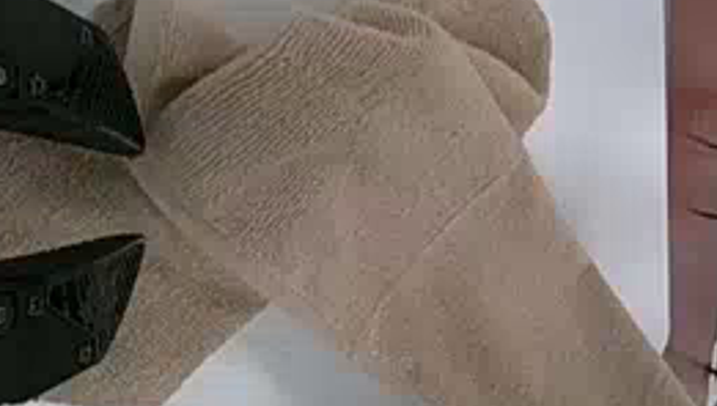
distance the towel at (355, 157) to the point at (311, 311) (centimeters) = 6.9
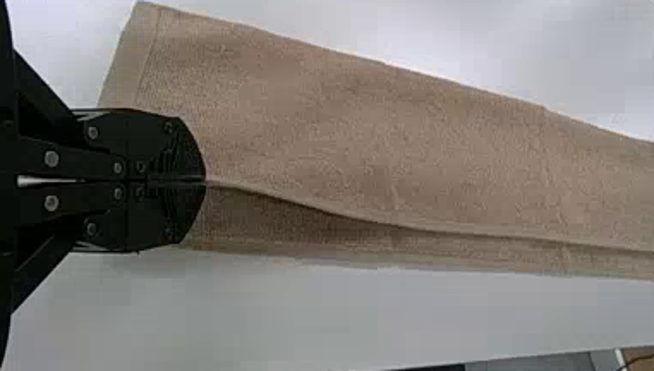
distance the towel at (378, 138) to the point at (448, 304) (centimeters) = 14.2
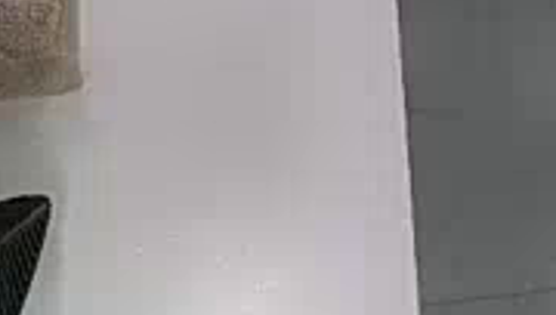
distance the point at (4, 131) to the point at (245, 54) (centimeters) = 9.5
